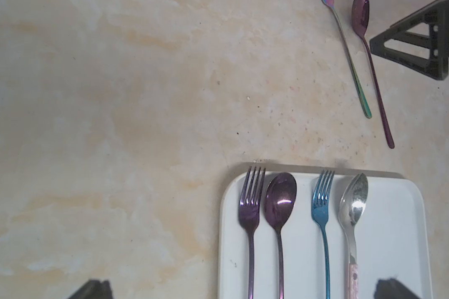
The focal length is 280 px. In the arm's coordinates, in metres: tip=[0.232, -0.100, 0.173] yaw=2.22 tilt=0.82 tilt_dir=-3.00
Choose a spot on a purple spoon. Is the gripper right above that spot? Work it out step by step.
Purple spoon: pixel (281, 191)
Going straight down, the gripper lands at: (140, 224)
Gap right in the image ≈ 0.127 m
Gap up in the image ≈ 0.025 m
Image right, in the arm's axes = (cos(yaw), sin(yaw)) = (cos(2.22), sin(2.22)) = (-0.605, 0.797)
Image up, in the arm's axes = (-sin(yaw), cos(yaw)) = (-0.797, -0.605)
Move = gap right * image right + gap up * image up = 0.127 * (-0.605, 0.797) + 0.025 * (-0.797, -0.605) = (-0.097, 0.086) m
Goal = tip + move = (0.232, -0.100) + (-0.097, 0.086) = (0.135, -0.014) m
Length of the move = sqrt((-0.097)^2 + 0.086^2) = 0.130 m
Lined up (within 0.02 m)? 0.130 >= 0.02, so no
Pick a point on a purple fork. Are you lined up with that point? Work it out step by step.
Purple fork: pixel (253, 180)
Going straight down, the gripper lands at: (140, 224)
Gap right in the image ≈ 0.102 m
Gap up in the image ≈ 0.034 m
Image right, in the arm's axes = (cos(yaw), sin(yaw)) = (cos(2.22), sin(2.22)) = (-0.605, 0.797)
Image up, in the arm's axes = (-sin(yaw), cos(yaw)) = (-0.797, -0.605)
Move = gap right * image right + gap up * image up = 0.102 * (-0.605, 0.797) + 0.034 * (-0.797, -0.605) = (-0.089, 0.061) m
Goal = tip + move = (0.232, -0.100) + (-0.089, 0.061) = (0.143, -0.039) m
Length of the move = sqrt((-0.089)^2 + 0.061^2) = 0.108 m
Lined up (within 0.02 m)? 0.108 >= 0.02, so no
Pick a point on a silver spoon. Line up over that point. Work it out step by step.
Silver spoon: pixel (354, 199)
Going straight down, the gripper lands at: (140, 224)
Gap right in the image ≈ 0.231 m
Gap up in the image ≈ 0.015 m
Image right, in the arm's axes = (cos(yaw), sin(yaw)) = (cos(2.22), sin(2.22)) = (-0.605, 0.797)
Image up, in the arm's axes = (-sin(yaw), cos(yaw)) = (-0.797, -0.605)
Move = gap right * image right + gap up * image up = 0.231 * (-0.605, 0.797) + 0.015 * (-0.797, -0.605) = (-0.152, 0.175) m
Goal = tip + move = (0.232, -0.100) + (-0.152, 0.175) = (0.080, 0.075) m
Length of the move = sqrt((-0.152)^2 + 0.175^2) = 0.232 m
Lined up already (within 0.02 m)? 0.232 >= 0.02, so no
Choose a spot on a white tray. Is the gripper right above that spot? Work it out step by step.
White tray: pixel (389, 229)
Going straight down, the gripper lands at: (140, 224)
Gap right in the image ≈ 0.308 m
Gap up in the image ≈ -0.021 m
Image right, in the arm's axes = (cos(yaw), sin(yaw)) = (cos(2.22), sin(2.22)) = (-0.605, 0.797)
Image up, in the arm's axes = (-sin(yaw), cos(yaw)) = (-0.797, -0.605)
Move = gap right * image right + gap up * image up = 0.308 * (-0.605, 0.797) + (-0.021) * (-0.797, -0.605) = (-0.170, 0.258) m
Goal = tip + move = (0.232, -0.100) + (-0.170, 0.258) = (0.062, 0.158) m
Length of the move = sqrt((-0.170)^2 + 0.258^2) = 0.309 m
Lined up (within 0.02 m)? 0.309 >= 0.02, so no
